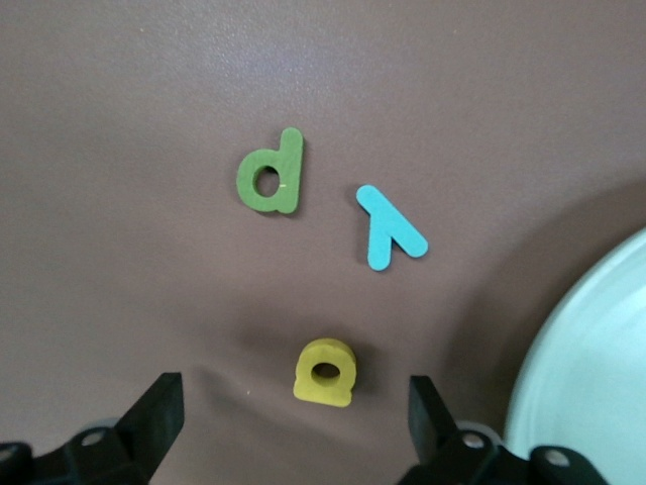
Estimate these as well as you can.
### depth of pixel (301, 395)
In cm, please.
15.8

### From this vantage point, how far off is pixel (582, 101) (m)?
0.147

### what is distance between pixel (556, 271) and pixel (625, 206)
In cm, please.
3.5

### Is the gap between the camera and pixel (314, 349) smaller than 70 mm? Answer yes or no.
no

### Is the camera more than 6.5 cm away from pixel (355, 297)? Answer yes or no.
yes

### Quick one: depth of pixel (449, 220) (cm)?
15.4

